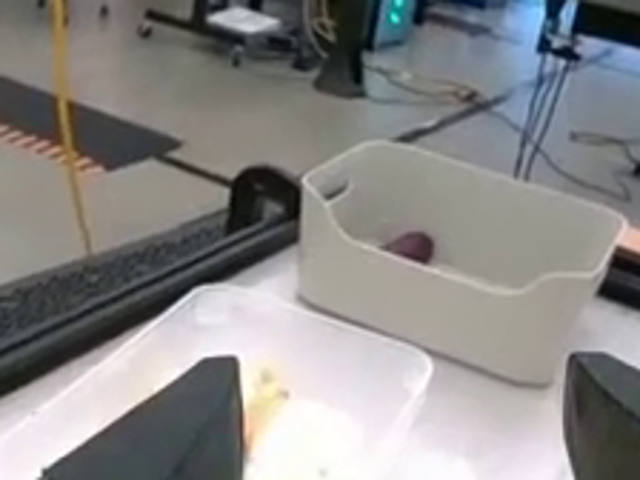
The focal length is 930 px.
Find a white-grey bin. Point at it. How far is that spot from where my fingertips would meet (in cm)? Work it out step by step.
Where the fingertips would meet: pixel (399, 410), depth ≈ 11.0 cm
White-grey bin: pixel (487, 307), depth ≈ 55.1 cm
Ahead = object depth − fingertip depth = 55.1 − 11.0 = 44.1 cm
Right of the fingertips ≈ 9.3 cm
Down from the fingertips ≈ 1.6 cm
Distance = √(ahead² + right² + down²) = √(44.1² + 9.3² + 1.6²) = 45.1 cm
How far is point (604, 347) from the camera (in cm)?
63.0
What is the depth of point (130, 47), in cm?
431.9
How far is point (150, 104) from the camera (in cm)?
361.1
